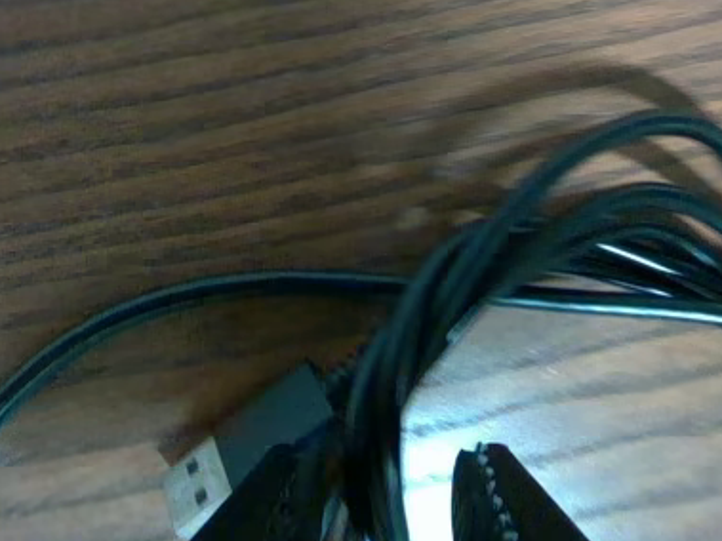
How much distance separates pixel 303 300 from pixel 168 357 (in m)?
0.03

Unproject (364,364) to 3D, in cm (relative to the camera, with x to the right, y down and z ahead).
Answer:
(0.1, 1.6, 10.3)

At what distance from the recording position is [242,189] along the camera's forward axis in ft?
0.35

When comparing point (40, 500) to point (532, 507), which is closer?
point (532, 507)

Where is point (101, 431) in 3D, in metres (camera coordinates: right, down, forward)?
(-0.046, 0.029, 0.112)

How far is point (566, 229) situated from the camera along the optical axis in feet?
0.35

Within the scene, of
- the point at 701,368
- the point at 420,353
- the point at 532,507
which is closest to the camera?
the point at 532,507

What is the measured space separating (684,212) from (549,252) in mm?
29

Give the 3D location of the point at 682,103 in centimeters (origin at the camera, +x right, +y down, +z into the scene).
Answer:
(6.2, -3.2, 11.5)

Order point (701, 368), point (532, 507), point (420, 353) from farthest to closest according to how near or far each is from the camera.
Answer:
1. point (701, 368)
2. point (420, 353)
3. point (532, 507)

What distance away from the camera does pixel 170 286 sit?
0.353ft

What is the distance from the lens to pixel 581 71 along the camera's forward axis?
11.2cm

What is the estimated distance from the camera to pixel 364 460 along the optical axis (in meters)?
0.10

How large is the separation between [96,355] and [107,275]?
0.047ft

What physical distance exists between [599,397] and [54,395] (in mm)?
102

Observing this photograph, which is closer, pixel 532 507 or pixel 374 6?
pixel 532 507

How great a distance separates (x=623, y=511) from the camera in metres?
0.13

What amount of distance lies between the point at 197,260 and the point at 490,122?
0.06m

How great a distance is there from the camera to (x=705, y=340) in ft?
0.41

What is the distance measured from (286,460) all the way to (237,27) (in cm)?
7.0

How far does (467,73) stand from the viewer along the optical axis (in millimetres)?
109

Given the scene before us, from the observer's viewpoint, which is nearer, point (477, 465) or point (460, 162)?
point (477, 465)

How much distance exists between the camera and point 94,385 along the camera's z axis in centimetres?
11.1
